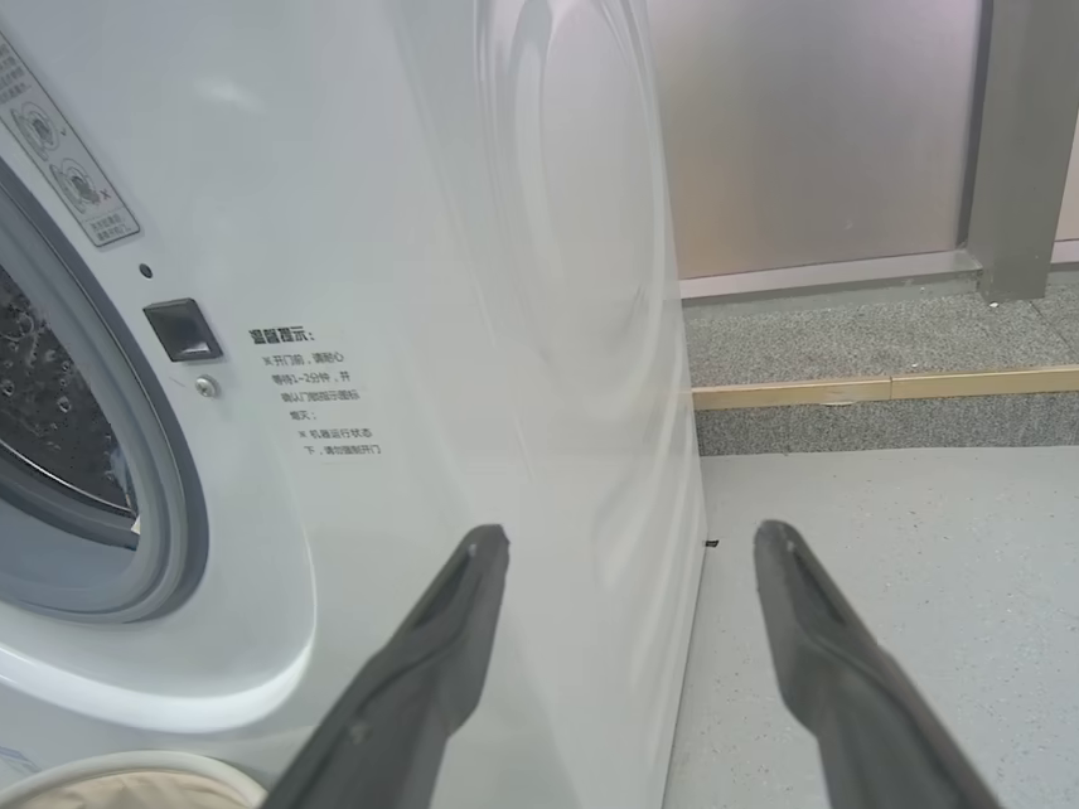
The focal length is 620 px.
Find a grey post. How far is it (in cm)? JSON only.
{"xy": [1021, 140], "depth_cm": 85.8}
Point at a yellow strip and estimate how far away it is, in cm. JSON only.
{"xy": [1064, 377], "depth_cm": 78.8}
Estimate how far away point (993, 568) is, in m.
0.679
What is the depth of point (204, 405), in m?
0.241
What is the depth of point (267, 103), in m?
0.153
